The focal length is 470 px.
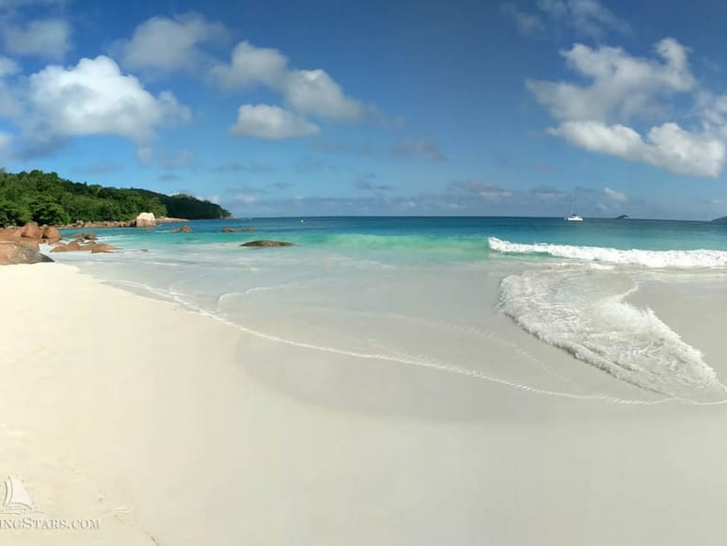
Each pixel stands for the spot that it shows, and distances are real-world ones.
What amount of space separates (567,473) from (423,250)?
61.7 feet

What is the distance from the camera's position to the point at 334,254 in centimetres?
1900

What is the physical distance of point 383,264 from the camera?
48.6 ft

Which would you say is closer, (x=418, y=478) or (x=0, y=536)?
(x=0, y=536)

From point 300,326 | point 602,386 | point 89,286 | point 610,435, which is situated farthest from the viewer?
point 89,286

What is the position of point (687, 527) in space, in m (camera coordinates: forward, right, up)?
(2.32, 1.54, -1.21)

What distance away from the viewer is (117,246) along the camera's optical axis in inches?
1045

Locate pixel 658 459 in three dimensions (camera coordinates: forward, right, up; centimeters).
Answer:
(290, 176, -112)

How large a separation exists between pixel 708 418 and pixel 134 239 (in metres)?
36.8

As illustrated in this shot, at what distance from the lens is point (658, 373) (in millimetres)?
4445

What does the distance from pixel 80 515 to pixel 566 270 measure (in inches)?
522

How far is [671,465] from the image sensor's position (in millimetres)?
2841

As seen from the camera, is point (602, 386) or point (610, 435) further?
point (602, 386)

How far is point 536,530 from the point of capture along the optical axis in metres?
2.29

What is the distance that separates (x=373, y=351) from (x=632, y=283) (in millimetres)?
8099

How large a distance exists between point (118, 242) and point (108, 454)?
31.9m

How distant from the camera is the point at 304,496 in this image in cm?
246

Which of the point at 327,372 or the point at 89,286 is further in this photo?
the point at 89,286

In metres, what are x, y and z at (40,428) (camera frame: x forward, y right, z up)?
(3.03, -2.13, -1.03)

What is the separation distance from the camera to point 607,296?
876 centimetres

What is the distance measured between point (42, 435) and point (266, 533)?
1782 millimetres

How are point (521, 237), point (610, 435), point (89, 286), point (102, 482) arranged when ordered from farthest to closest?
1. point (521, 237)
2. point (89, 286)
3. point (610, 435)
4. point (102, 482)

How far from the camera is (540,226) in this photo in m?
54.8
